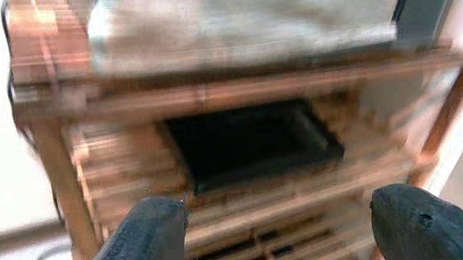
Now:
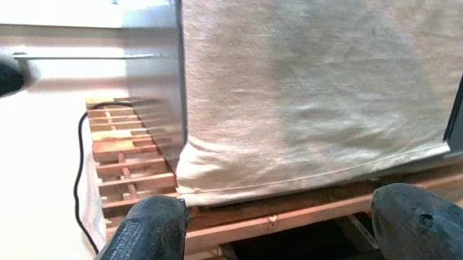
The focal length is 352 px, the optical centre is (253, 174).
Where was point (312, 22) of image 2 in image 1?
out of view
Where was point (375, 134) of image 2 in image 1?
[315, 5]
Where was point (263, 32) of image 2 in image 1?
out of view
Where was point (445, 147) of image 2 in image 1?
[393, 31]
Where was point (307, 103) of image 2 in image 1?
out of view
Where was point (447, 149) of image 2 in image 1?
[396, 34]
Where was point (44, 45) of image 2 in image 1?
out of view
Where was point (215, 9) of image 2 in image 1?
out of view
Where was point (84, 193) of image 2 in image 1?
hidden
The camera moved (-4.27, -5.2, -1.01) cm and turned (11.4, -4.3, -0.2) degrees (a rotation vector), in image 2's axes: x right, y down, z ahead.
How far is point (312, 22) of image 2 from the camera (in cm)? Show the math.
Match in image 1: out of view, so can't triangulate
Depth by eye ≈ 28.9 cm
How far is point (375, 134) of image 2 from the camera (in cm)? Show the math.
Match in image 1: (315, 5)
Lens distortion: small
With the camera's turn undone = (315, 5) rotated by (-11.4, 4.3, 0.2) degrees = (338, 83)
Shift in y = 83 − 134 = -51 px
Pixels from centre = 83 − 174 = -91 px
Depth = (focal length × move down − pixels from centre × move ahead) / shift = (352 × (-5.2) − (-91) × (-1.01)) / (-51) = (-1830.4 − 91.91) / (-51) = -1922.31 / (-51) = 37.7 cm
